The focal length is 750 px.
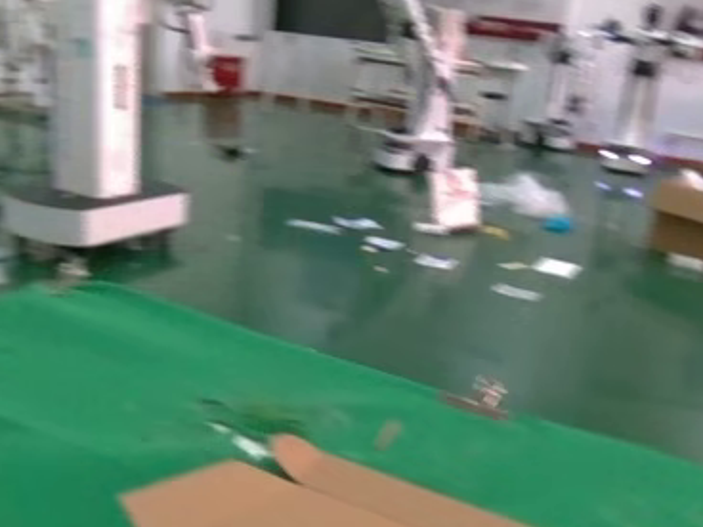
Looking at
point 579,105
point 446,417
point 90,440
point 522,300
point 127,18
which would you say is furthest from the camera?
point 579,105

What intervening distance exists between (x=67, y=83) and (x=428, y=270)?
1.74m

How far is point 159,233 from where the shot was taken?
368.2 centimetres

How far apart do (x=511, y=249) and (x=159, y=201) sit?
1842mm

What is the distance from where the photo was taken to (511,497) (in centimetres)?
58.5

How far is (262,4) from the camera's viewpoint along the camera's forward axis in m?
7.07

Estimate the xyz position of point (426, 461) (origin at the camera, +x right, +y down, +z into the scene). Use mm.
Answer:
(64, 168, 624)

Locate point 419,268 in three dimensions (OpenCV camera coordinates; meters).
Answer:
(0.329, 0.026, 3.602)

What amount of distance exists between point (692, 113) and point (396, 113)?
246.8 cm

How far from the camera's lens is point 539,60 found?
638.1cm

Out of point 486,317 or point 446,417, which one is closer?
point 446,417

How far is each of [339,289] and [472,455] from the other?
2624mm

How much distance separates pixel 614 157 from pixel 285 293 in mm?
4066

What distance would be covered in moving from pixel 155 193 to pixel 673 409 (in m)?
2.26

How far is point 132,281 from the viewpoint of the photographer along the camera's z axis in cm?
305.4

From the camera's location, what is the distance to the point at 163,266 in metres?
3.27

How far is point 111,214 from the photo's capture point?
3063 millimetres

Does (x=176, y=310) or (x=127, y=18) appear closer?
(x=176, y=310)

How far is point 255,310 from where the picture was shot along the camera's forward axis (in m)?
2.93

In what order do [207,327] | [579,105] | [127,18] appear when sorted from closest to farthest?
[207,327] → [127,18] → [579,105]

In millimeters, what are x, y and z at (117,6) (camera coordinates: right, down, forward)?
(-855, -940, 2832)

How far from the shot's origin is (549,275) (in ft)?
12.08

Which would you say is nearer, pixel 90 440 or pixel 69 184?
pixel 90 440
